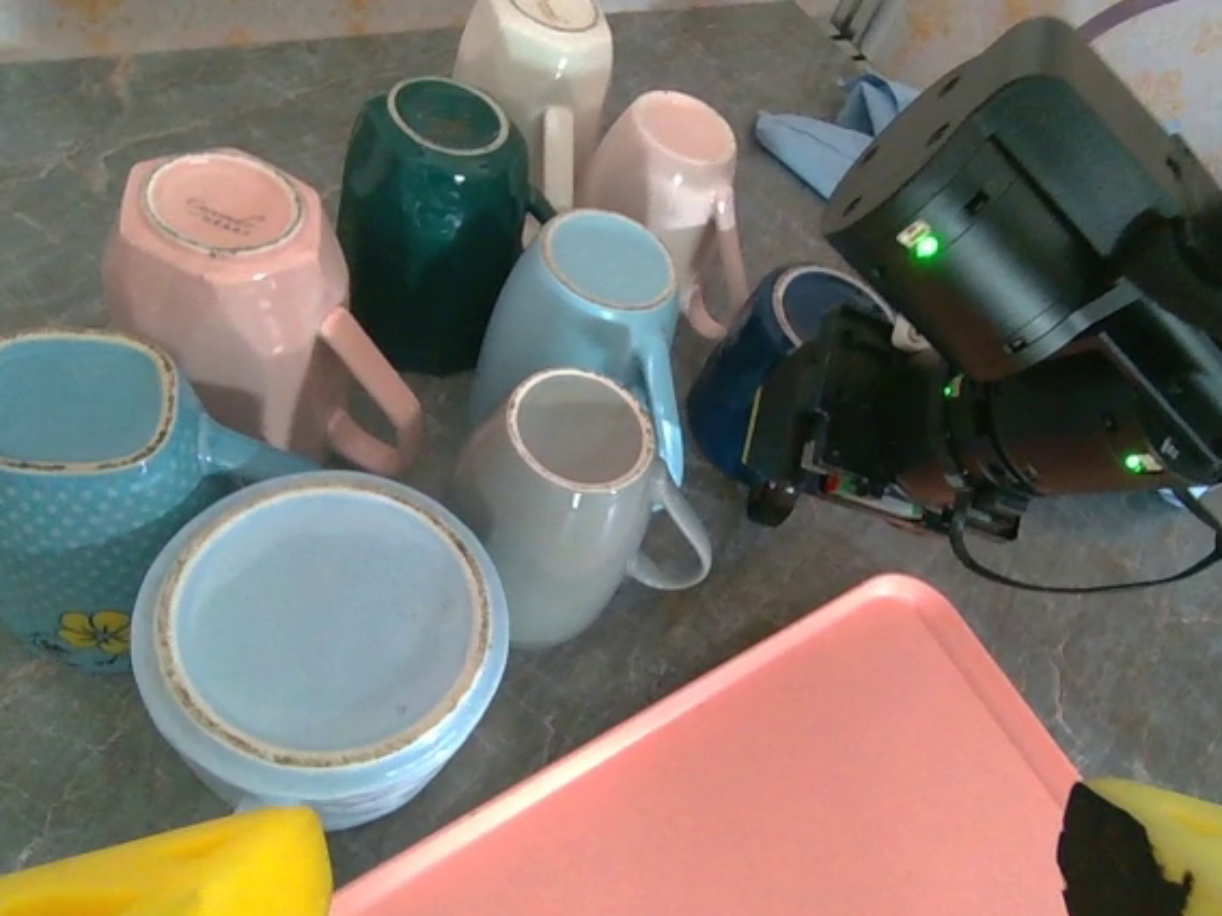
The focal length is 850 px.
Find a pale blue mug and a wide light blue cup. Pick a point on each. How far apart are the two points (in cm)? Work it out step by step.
Pale blue mug: at (593, 315), depth: about 32.2 cm
Wide light blue cup: at (324, 639), depth: about 24.2 cm
Difference across the image: about 13.1 cm
Depth difference = 32.2 - 24.2 = 8.0 cm
Distance = sqrt(difference across the image^2 + depth difference^2) = sqrt(13.1^2 + 8.0^2) = 15.3 cm
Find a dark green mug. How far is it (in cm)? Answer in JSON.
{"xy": [432, 197], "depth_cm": 32.8}
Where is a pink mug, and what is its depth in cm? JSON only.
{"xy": [227, 261], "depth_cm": 26.3}
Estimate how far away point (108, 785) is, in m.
0.28
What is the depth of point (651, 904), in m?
0.31
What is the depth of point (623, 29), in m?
0.63
